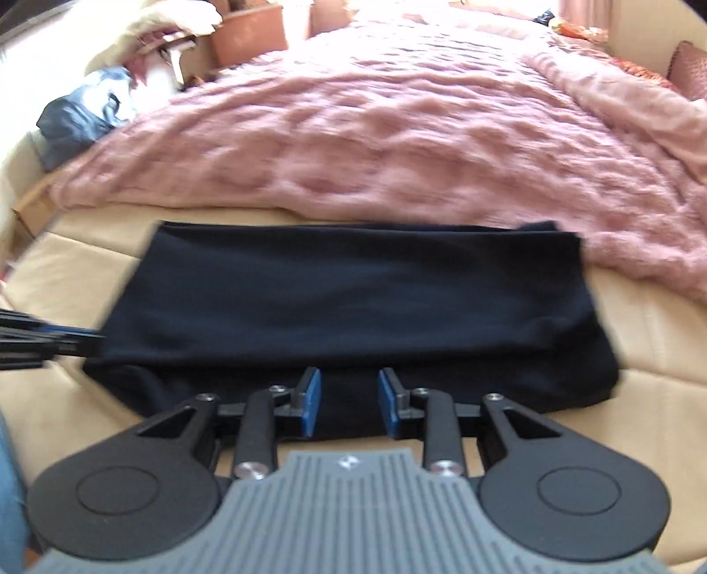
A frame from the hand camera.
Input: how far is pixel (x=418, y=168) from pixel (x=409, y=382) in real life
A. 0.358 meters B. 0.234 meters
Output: B
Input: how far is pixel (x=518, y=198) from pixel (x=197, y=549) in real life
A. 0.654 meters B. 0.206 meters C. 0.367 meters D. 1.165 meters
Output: C
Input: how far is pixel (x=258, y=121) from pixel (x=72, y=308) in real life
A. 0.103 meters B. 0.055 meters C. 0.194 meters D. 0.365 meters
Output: D
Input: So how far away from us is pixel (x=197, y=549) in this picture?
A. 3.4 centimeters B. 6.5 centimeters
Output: A
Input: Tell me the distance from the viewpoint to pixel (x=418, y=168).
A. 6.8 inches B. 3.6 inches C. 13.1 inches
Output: C
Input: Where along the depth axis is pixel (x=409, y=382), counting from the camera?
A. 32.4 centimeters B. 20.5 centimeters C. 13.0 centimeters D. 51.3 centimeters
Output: B
